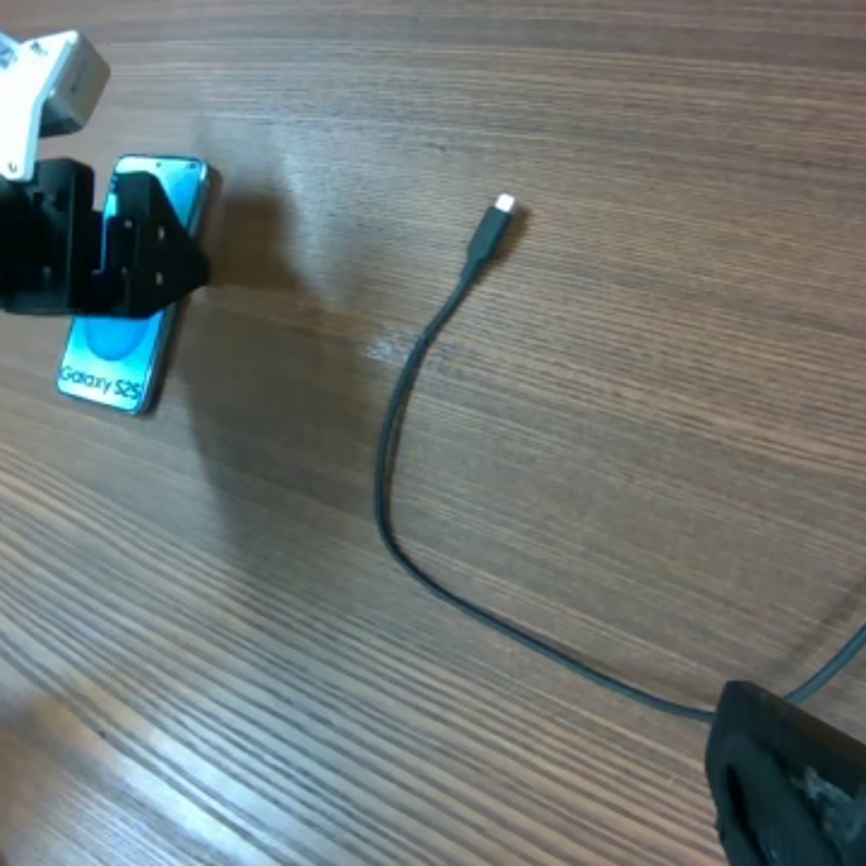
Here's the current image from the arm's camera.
1. What's the forward offset of the phone from the fingertips along the tool axis? A rough figure will do.
341 millimetres
2. Which way is the phone from the gripper, left or right?
Left
